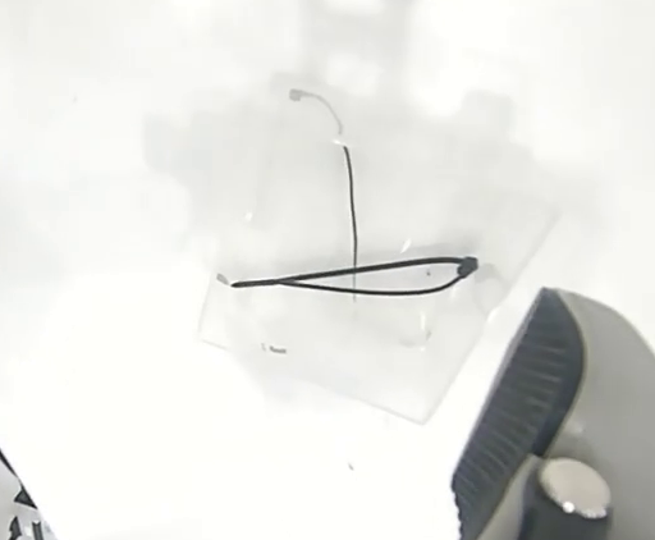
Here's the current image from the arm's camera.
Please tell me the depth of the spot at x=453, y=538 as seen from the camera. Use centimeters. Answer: I'd say 30.3cm.
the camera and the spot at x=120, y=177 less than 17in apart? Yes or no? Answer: Yes.
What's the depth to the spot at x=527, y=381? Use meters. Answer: Its depth is about 0.096m.
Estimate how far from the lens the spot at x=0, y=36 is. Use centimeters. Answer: 20.7cm.
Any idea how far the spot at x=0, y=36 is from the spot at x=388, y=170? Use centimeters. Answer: About 15.9cm.
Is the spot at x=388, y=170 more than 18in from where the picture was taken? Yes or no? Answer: No.
